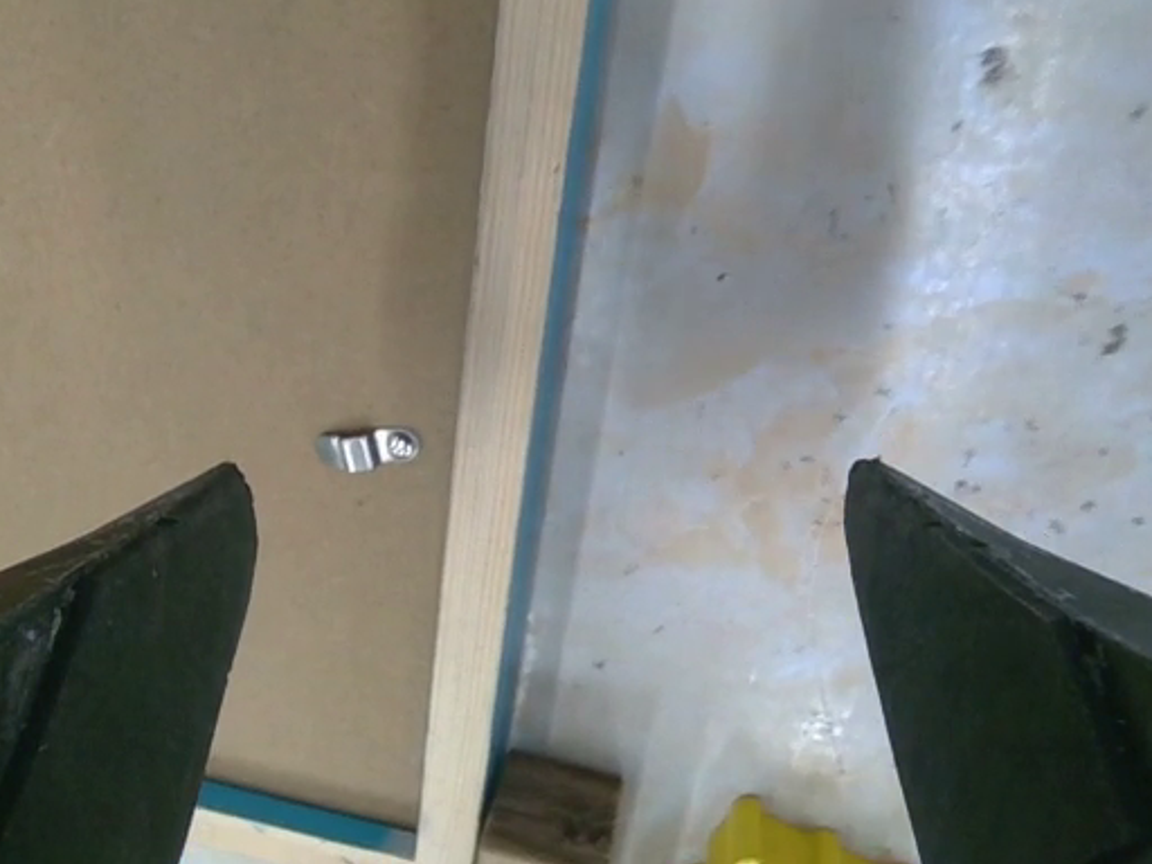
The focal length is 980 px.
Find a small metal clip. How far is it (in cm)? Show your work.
Location: (354, 451)
Edge pixels: (318, 454), (419, 445)
Span in pixels = sqrt((419 - 318)^2 + (454 - 445)^2) = 101 px
Actual span ≈ 2.3 cm
Distance = focal length * actual span / span in pixels = 980 * 2.3 / 101 = 22.3 cm
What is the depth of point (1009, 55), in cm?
16.3
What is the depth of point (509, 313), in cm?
17.9
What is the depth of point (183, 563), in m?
0.12
